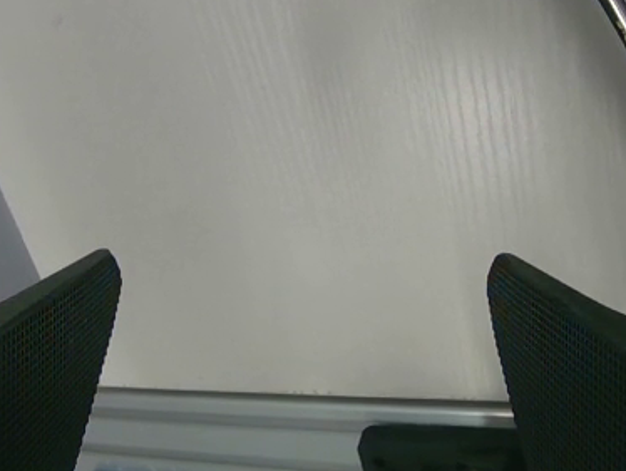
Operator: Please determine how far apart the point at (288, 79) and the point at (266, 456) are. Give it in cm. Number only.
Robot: 21.1
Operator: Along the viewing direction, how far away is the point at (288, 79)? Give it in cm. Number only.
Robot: 25.0
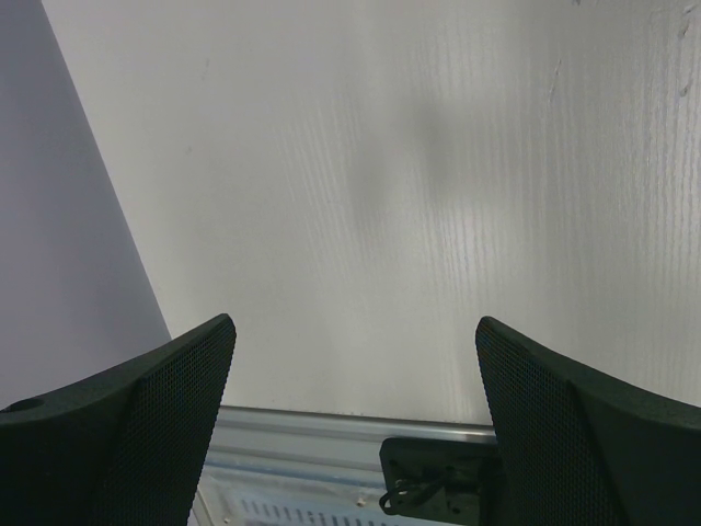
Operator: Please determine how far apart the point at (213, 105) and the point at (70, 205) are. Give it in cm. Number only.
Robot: 14.2
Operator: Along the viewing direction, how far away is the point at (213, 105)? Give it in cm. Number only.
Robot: 25.0
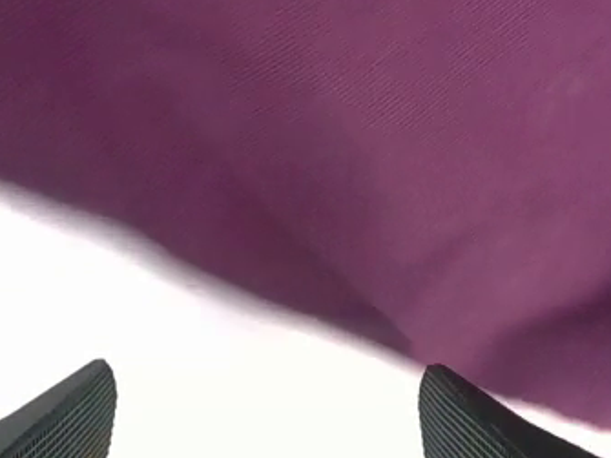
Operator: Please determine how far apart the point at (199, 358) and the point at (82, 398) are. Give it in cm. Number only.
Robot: 9.3
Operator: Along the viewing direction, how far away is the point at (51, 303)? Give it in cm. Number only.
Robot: 20.0
